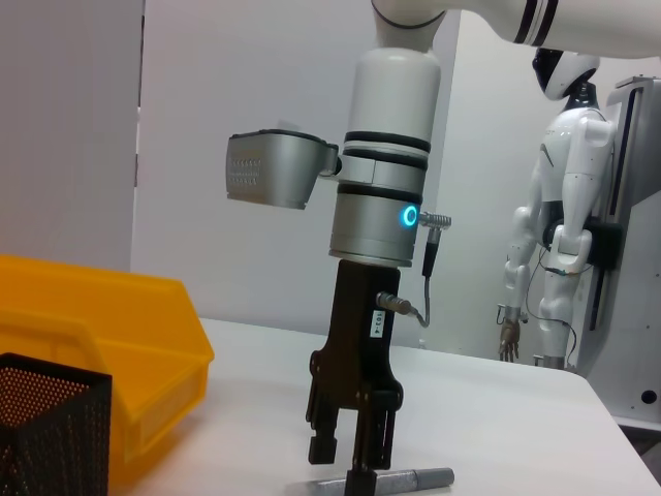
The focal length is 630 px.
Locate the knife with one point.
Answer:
[404, 479]

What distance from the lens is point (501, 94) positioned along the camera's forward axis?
87.51 inches

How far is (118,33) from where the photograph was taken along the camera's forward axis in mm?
784

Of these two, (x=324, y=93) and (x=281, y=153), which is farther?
(x=324, y=93)

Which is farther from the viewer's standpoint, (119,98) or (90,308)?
(119,98)

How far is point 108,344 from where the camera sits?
538 mm

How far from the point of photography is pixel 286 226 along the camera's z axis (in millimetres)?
826

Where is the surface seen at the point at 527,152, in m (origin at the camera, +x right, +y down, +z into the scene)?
(0.718, -0.344, 2.229)

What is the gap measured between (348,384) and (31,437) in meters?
0.188

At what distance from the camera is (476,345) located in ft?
7.838

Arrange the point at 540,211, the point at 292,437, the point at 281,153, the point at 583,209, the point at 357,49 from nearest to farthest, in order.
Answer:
the point at 281,153
the point at 292,437
the point at 357,49
the point at 583,209
the point at 540,211

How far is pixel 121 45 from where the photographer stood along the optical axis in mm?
787

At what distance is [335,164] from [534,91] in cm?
200.6

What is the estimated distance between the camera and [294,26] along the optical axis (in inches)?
30.98

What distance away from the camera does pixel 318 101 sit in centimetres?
79.9

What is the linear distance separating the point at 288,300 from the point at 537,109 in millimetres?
1666

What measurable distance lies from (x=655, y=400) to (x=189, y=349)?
1777 mm

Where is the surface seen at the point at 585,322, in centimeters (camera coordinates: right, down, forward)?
(80.6, 22.5, 195.4)
